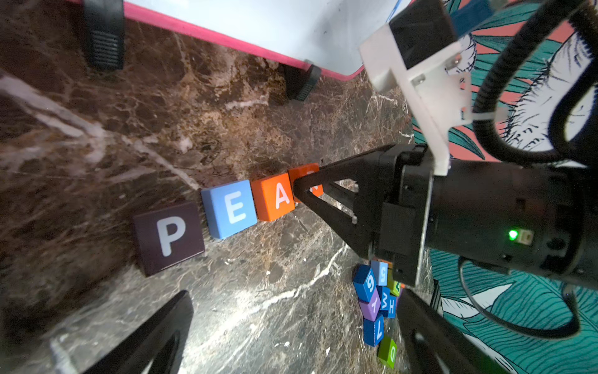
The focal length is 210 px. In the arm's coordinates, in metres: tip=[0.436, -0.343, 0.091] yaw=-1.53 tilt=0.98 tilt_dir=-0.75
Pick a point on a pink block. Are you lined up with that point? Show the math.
Pink block: at (370, 308)
Spot straight below the gripper: (220, 273)
Offset right in the picture ≈ 0.202 m
Offset up in the picture ≈ -0.073 m
Picture right, in the arm's axes = (cos(yaw), sin(yaw)) = (cos(-1.53), sin(-1.53)) = (0.041, -0.999)
Picture up, in the arm's axes = (-sin(yaw), cos(yaw)) = (0.999, 0.041)
Move = offset right × picture right + offset up × picture up = 0.202 × (0.041, -0.999) + (-0.073) × (0.999, 0.041) = (-0.065, -0.205) m
New position = tip + move = (0.436, -0.343) + (-0.065, -0.205) = (0.371, -0.548) m
Distance to move = √((-0.065)² + (-0.205)²) = 0.215 m
Lined up (within 0.02 m)? 0.215 ≥ 0.02, so no
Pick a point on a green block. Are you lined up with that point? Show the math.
Green block: at (387, 352)
Spot straight below the gripper: (220, 273)
Offset right in the picture ≈ 0.261 m
Offset up in the picture ≈ -0.147 m
Picture right, in the arm's axes = (cos(yaw), sin(yaw)) = (cos(-1.53), sin(-1.53)) = (0.041, -0.999)
Picture up, in the arm's axes = (-sin(yaw), cos(yaw)) = (0.999, 0.041)
Move = offset right × picture right + offset up × picture up = 0.261 × (0.041, -0.999) + (-0.147) × (0.999, 0.041) = (-0.136, -0.267) m
New position = tip + move = (0.436, -0.343) + (-0.136, -0.267) = (0.300, -0.610) m
Distance to move = √((-0.136)² + (-0.267)²) = 0.300 m
Lined up (within 0.02 m)? 0.300 ≥ 0.02, so no
